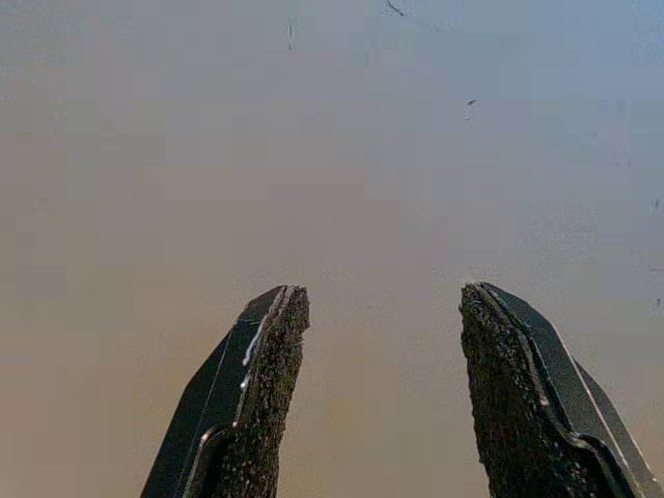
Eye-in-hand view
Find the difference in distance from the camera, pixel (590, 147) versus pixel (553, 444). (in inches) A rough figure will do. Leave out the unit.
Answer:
4
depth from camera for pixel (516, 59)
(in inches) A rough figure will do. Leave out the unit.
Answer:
6
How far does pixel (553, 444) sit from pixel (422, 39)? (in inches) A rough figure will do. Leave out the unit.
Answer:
6
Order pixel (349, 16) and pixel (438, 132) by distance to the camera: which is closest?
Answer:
pixel (349, 16)
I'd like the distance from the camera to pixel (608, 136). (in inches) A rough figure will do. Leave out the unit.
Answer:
7
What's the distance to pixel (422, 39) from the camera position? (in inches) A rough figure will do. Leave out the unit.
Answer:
6
